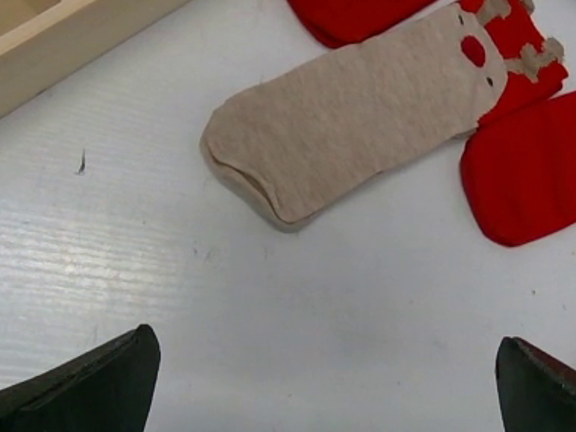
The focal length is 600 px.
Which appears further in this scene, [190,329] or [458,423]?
[458,423]

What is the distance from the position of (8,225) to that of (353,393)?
7.89 inches

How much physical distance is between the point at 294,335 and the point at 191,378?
0.196 feet

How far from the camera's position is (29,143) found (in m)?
0.320

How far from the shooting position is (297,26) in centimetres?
36.9

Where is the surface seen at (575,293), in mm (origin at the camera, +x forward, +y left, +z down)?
(375, -191, 51)

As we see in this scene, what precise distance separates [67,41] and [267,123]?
0.105 m

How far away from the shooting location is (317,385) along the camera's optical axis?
0.325m

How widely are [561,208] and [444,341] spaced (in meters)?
0.119

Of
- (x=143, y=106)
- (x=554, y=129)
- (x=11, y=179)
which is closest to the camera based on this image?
(x=11, y=179)

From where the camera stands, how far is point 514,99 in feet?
1.250

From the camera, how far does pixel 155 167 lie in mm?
331

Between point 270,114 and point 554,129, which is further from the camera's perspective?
point 554,129

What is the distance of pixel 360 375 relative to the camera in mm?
331

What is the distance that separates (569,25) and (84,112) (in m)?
0.332

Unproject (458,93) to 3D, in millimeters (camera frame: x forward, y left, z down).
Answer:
(366, -105, -75)

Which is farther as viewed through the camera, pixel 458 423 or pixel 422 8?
pixel 422 8

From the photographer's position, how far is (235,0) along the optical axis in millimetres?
363

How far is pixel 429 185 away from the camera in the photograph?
36.7cm

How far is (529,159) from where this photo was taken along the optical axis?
373 mm

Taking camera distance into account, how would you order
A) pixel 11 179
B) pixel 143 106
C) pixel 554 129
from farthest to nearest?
pixel 554 129, pixel 143 106, pixel 11 179

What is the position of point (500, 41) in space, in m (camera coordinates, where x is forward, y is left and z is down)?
(0.386, -0.139, -0.114)
